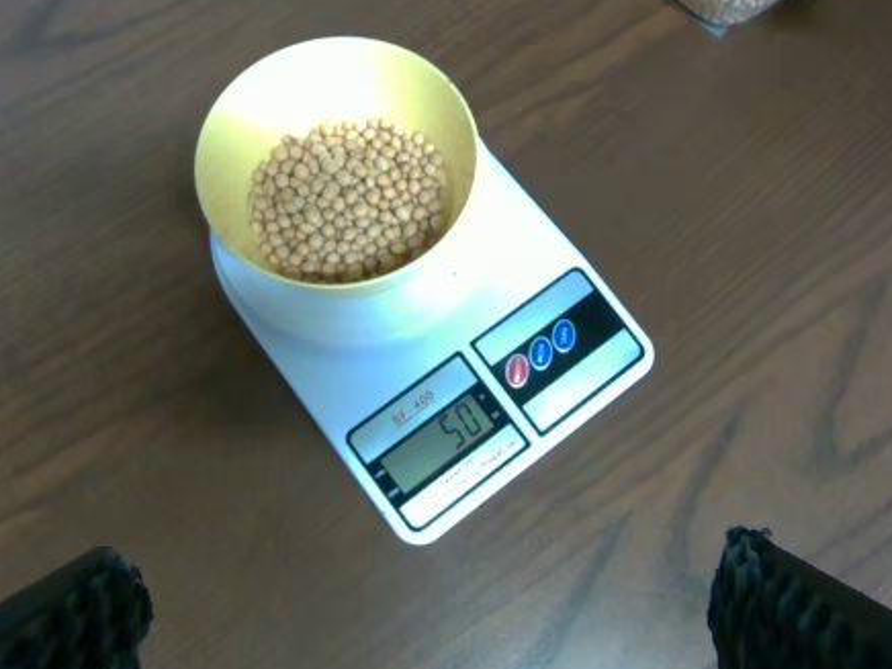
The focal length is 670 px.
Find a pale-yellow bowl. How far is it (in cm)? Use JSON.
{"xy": [330, 80], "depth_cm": 30.7}
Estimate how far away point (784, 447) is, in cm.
32.2
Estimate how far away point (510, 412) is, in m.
0.312
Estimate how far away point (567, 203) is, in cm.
36.2
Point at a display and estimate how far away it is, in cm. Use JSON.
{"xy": [457, 428], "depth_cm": 30.8}
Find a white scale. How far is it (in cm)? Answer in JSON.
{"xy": [449, 371], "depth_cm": 31.3}
